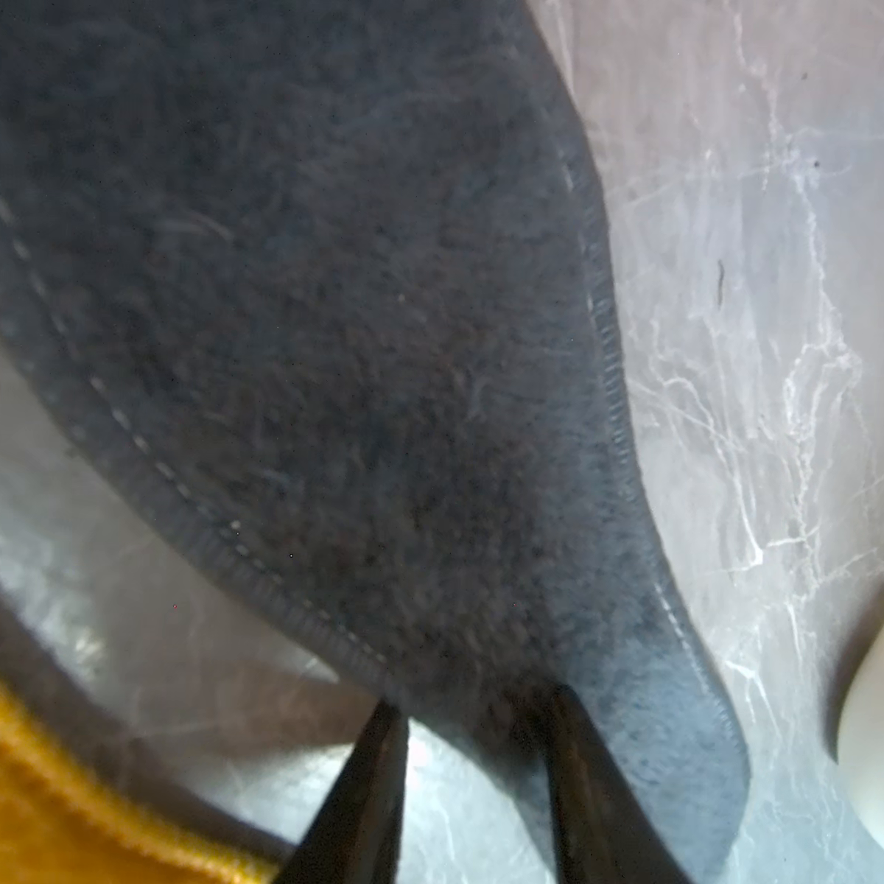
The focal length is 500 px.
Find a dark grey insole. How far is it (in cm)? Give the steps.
Position in the image: (325, 345)
Endpoints: (130, 503), (615, 307)
Span in pixels = √((615 − 130)² + (503 − 307)²) = 523 px
True span ≈ 8.6 cm
Depth = focal length × true span ÷ span in pixels = 500 × 8.6 ÷ 523 = 8.2 cm
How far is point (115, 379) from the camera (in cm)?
6.7
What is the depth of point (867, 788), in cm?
14.5
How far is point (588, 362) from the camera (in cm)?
9.6
